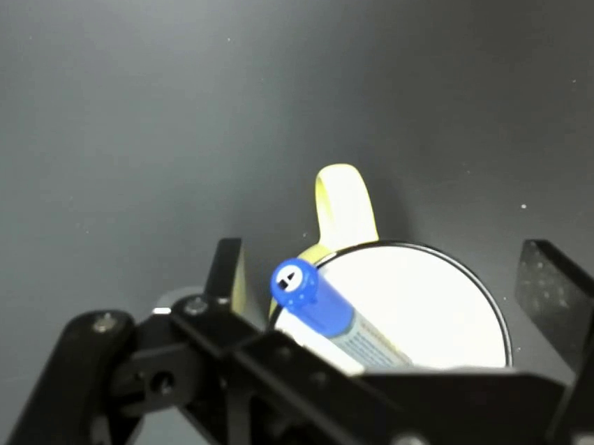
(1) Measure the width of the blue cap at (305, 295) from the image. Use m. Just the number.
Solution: 0.016
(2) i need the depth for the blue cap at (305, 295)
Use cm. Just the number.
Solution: 17.0
